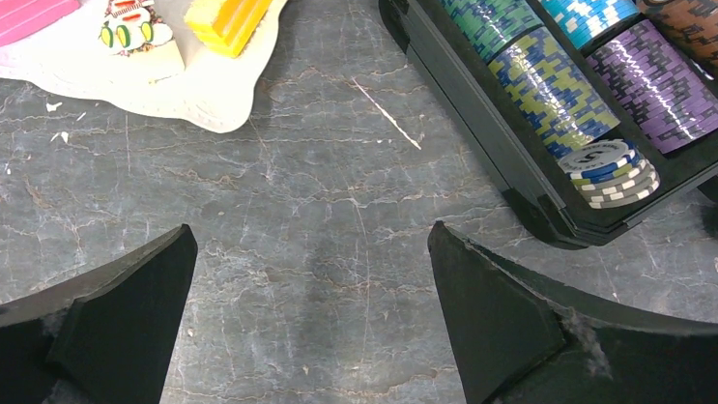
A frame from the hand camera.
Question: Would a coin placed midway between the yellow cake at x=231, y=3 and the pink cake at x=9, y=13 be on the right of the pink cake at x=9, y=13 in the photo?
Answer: yes

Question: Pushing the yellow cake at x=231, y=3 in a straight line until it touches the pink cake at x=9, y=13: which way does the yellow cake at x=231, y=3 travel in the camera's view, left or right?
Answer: left

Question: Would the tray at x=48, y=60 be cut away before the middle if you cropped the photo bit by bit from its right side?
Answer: no

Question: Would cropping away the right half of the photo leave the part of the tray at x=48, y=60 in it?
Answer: yes

